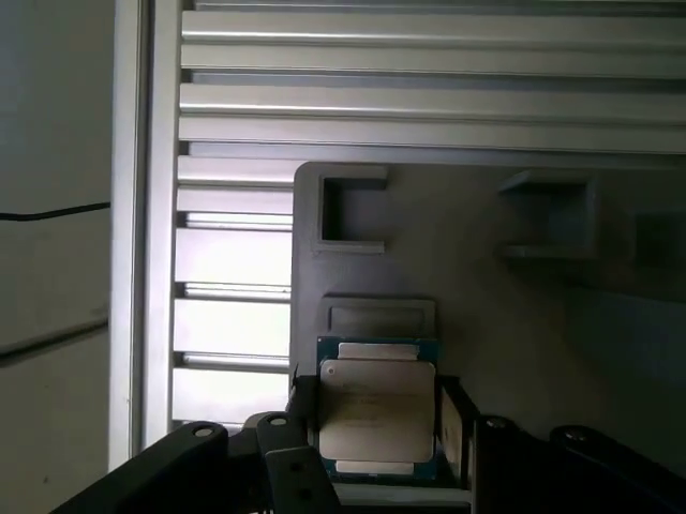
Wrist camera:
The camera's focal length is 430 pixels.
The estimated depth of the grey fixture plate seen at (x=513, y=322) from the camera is 22 centimeters.
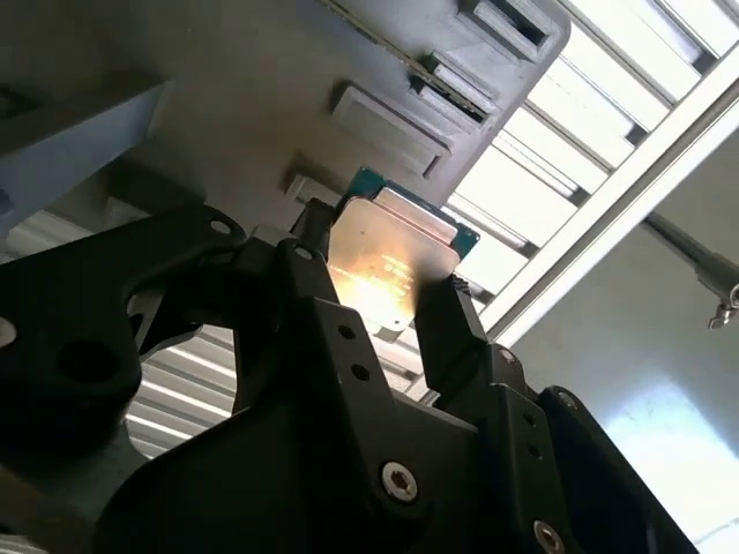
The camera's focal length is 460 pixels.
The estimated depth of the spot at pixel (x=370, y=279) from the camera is 15 centimeters.
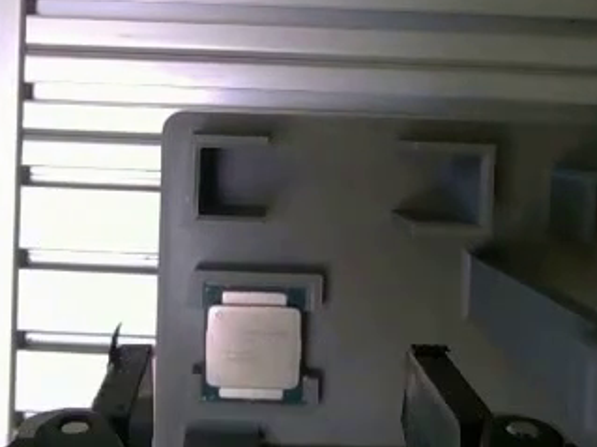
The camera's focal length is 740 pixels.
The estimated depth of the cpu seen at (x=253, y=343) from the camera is 34 centimeters.
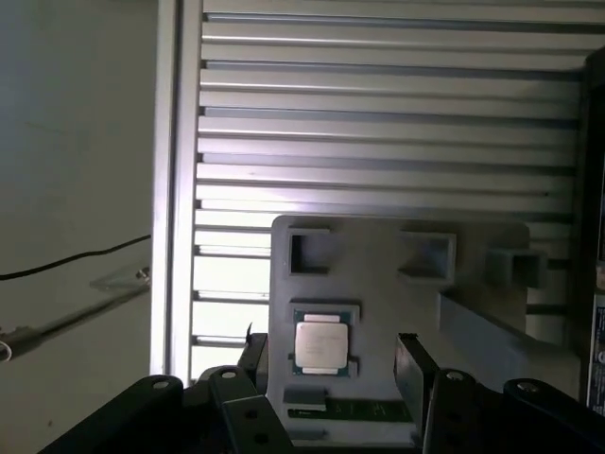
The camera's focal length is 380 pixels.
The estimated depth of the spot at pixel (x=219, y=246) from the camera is 33 centimeters.
